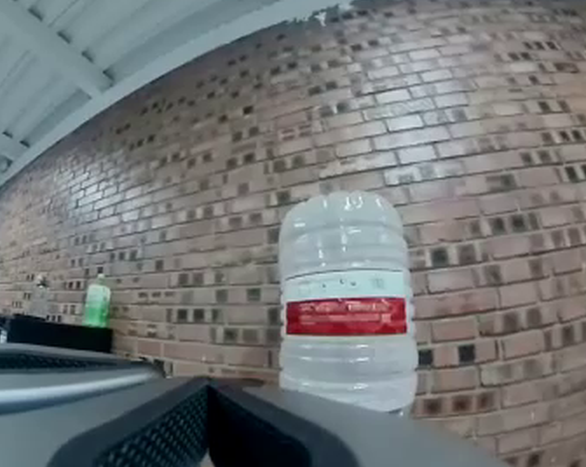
(1) how far away is the point at (265,6) from the bottle located at (347,305)
[metres]
Solution: 1.611 meters.
(2) How far does the camera sit from the bottle located at (347,305) in metres?
Solution: 0.396 meters.
(3) Not the pixel distance, the real one: how far is the point at (365,155) from the point at (262,86) in metres?
Solution: 0.530 meters.
(4) From the camera, how far is the point at (365,155) in metres?
Solution: 0.814 meters.
(5) Which one is more distant from the lens: the point at (262,86) or the point at (190,16)?
Solution: The point at (190,16).
